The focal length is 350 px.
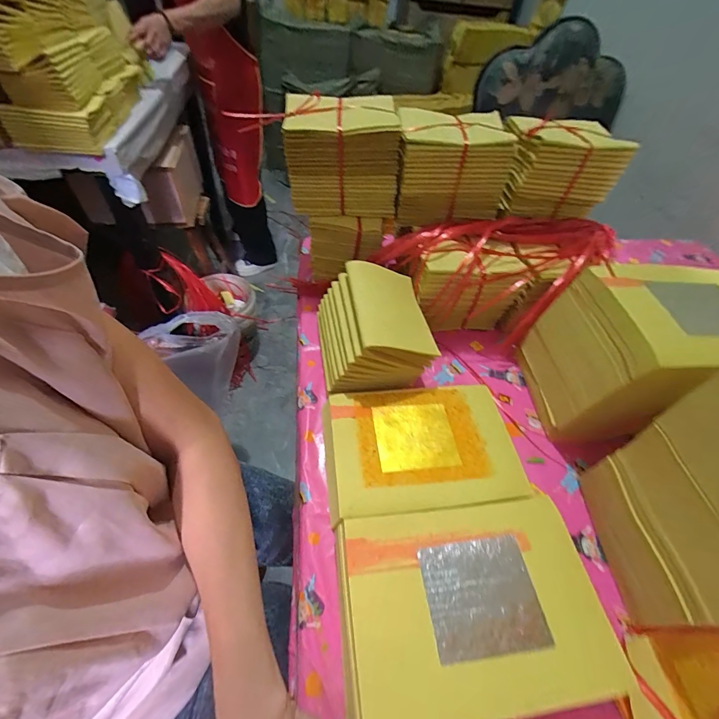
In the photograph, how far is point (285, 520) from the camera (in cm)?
58.2

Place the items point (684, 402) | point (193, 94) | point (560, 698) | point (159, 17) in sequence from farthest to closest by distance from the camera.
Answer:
point (193, 94) > point (159, 17) > point (684, 402) > point (560, 698)

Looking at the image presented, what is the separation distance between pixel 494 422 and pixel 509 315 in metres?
0.210

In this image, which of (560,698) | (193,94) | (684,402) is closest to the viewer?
(560,698)

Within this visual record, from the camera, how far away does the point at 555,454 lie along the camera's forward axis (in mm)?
486

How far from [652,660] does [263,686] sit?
0.364 metres

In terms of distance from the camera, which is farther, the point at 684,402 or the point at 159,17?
the point at 159,17

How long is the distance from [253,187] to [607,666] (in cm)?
168.4

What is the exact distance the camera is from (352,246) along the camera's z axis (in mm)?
589

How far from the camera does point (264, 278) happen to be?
1.768m

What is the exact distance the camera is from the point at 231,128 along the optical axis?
1.420 metres

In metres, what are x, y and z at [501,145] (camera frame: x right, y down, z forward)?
(0.199, -0.300, 0.494)

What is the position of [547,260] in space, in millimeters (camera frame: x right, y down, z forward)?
(287, -151, 538)

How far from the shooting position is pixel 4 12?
0.608m

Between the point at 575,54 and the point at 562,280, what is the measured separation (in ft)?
2.545

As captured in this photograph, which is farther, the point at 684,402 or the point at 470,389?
the point at 470,389

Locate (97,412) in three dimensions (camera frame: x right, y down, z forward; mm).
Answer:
(-171, 35, 231)

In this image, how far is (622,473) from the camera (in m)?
0.395

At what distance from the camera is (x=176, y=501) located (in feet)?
1.006

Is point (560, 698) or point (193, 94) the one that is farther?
point (193, 94)

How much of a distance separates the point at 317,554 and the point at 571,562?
0.852 feet

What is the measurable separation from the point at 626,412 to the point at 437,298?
287mm

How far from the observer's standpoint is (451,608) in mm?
320
